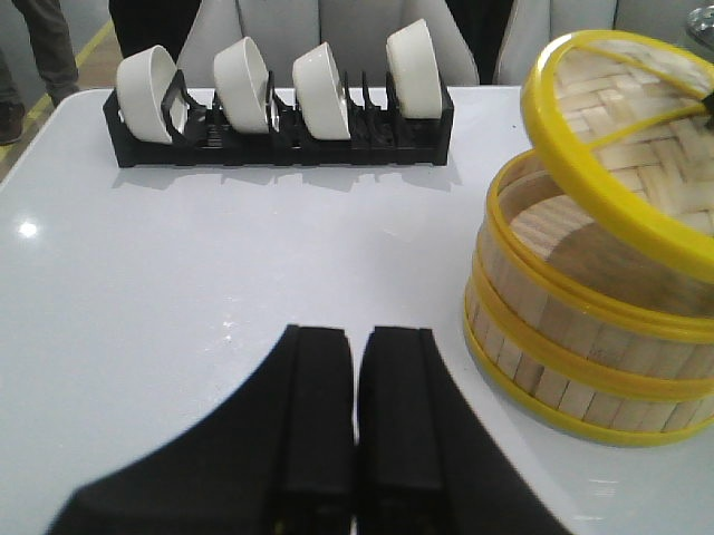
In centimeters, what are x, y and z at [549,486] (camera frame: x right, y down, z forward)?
(13.1, 16.7, 37.7)

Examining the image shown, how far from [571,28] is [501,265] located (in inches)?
30.22

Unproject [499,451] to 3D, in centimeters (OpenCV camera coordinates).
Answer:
(2.0, 3.0, 7.8)

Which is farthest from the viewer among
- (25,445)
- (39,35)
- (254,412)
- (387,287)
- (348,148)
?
(39,35)

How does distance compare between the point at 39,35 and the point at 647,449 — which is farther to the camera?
the point at 39,35

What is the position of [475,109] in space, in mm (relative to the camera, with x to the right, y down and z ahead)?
(174, -197, 812)

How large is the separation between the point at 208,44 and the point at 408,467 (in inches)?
35.34

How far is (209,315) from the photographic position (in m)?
0.48

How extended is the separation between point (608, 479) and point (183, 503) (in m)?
0.40

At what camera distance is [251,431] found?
0.250ft

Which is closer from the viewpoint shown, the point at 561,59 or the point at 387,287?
the point at 561,59

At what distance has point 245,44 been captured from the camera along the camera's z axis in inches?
25.69

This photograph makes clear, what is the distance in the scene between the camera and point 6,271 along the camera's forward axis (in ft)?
1.72

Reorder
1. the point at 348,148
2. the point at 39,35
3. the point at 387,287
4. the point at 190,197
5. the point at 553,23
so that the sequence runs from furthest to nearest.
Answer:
the point at 39,35
the point at 553,23
the point at 348,148
the point at 190,197
the point at 387,287

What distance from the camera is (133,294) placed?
1.654 feet

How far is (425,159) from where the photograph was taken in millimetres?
688

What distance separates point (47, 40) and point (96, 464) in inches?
93.39

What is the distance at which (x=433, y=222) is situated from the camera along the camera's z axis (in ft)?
1.98

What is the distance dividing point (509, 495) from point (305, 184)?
599 mm

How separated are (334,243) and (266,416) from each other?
0.49 meters

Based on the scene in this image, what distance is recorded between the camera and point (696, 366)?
35.0cm

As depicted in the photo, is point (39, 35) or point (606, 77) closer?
point (606, 77)

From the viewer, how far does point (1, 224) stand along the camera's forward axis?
58.0 cm
